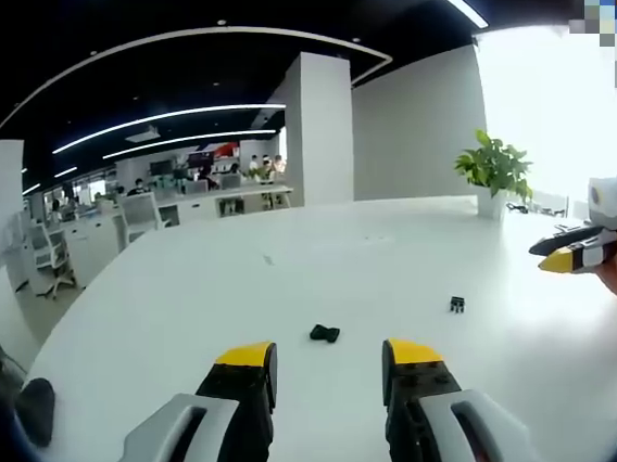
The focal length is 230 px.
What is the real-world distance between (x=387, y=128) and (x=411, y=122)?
0.432 m

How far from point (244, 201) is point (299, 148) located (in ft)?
6.946

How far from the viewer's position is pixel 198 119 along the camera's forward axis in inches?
173.22

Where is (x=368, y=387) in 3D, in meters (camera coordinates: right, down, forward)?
(0.049, 0.133, 0.158)

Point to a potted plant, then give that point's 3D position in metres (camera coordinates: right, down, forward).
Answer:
(493, 169), at (0.692, -0.240, 0.640)

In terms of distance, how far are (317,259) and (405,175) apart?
2.660 metres

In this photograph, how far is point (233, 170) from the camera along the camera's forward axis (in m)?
4.173

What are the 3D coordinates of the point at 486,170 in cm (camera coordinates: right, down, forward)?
(66.2, -23.5, 65.7)

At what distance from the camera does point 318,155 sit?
8.506 ft

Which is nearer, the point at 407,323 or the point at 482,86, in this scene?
the point at 407,323

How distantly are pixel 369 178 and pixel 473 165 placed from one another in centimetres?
263.0

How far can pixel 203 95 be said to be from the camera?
326.0 centimetres

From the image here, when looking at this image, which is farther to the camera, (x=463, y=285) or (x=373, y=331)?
(x=463, y=285)

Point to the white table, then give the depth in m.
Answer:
(291, 279), 0.371 m

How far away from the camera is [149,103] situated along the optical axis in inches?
111.46

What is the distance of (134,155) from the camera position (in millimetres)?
4280

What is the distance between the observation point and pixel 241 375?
74 mm

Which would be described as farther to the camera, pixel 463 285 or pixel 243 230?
pixel 243 230

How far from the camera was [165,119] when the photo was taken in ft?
12.729
